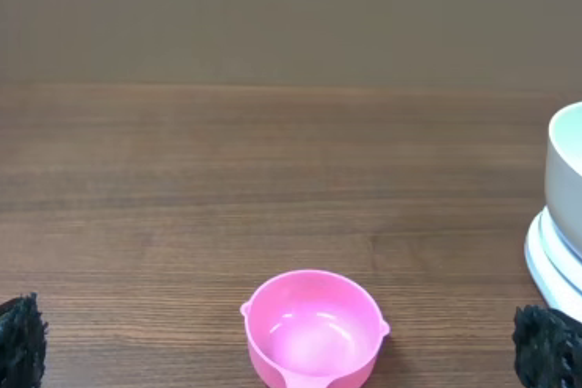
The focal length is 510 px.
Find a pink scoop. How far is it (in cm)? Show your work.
Position in the image: (317, 329)
Opposite edges: (256, 369), (381, 319)
Size in the image = sqrt((381 - 256)**2 + (369 - 319)**2) = 135 px
Physical size ~ 7.3 cm
Distance = focal length * physical size / size in the image = 510 * 7.3 / 135 = 27.6 cm
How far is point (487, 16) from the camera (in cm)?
58.5
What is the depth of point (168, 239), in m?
0.372
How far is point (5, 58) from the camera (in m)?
0.591
